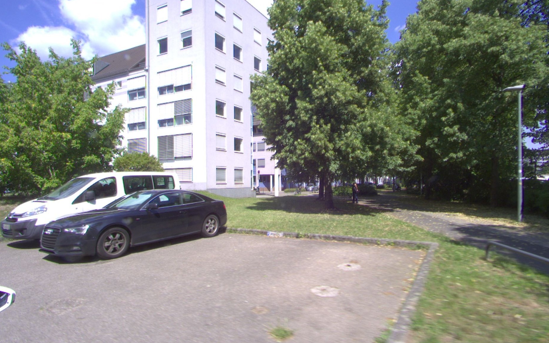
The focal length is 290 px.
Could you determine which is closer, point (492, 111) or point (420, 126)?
point (492, 111)

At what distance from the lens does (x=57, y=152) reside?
15.0m

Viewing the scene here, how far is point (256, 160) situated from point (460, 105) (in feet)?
147

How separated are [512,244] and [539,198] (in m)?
7.15

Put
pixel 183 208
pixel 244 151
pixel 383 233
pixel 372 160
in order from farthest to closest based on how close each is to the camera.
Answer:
pixel 244 151 → pixel 372 160 → pixel 383 233 → pixel 183 208

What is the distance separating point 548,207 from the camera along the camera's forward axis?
1064 cm

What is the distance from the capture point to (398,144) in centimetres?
1091

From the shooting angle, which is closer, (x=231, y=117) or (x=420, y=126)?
(x=420, y=126)

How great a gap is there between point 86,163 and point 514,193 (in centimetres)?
2102

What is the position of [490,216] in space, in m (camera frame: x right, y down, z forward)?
(8.92, 1.78, 12.07)

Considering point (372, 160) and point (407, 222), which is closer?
point (407, 222)

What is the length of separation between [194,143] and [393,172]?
62.3 ft

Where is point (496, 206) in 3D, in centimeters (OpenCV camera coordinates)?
(1085, 162, 1424)

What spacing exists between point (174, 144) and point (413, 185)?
2563 centimetres

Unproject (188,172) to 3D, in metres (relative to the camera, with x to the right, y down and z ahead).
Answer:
(-8.00, 0.08, 27.02)

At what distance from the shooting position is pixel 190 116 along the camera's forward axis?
29.2 meters

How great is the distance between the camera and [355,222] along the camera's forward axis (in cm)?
1020

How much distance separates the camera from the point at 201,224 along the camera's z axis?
7868 millimetres

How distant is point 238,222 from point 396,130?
7.24 meters

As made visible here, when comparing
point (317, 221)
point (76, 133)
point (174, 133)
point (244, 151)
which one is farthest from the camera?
point (244, 151)

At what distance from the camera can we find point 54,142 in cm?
1407

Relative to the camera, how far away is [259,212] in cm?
1474

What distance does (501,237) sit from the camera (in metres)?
7.68
